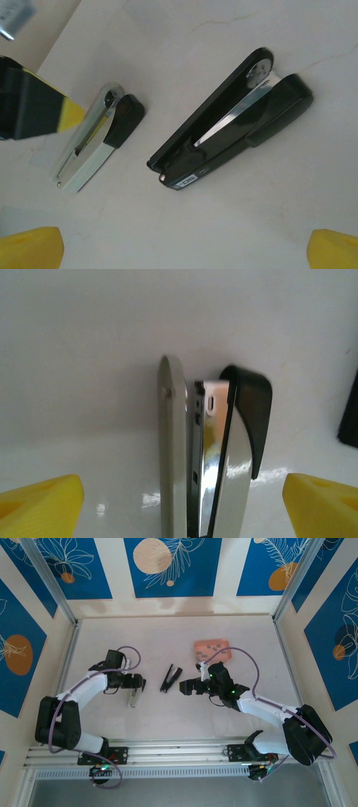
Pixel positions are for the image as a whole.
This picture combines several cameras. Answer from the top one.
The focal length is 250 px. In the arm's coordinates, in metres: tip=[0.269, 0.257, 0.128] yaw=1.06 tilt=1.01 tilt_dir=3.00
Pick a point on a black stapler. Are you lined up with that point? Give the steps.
Black stapler: pixel (230, 123)
Spot straight below the gripper: (262, 255)
Gap right in the picture ≈ -0.006 m
Gap up in the picture ≈ 0.103 m
Picture right, in the arm's axes = (cos(yaw), sin(yaw)) = (cos(1.06), sin(1.06)) = (0.489, 0.872)
Picture up, in the arm's axes = (-sin(yaw), cos(yaw)) = (-0.872, 0.489)
Move = gap right × picture right + gap up × picture up = -0.006 × (0.489, 0.872) + 0.103 × (-0.872, 0.489) = (-0.093, 0.045) m
Target = tip + move = (0.269, 0.257) + (-0.093, 0.045) = (0.176, 0.302) m
Distance to move = √((-0.093)² + 0.045²) = 0.103 m
Lined up (within 0.02 m)? 0.103 ≥ 0.02, so no
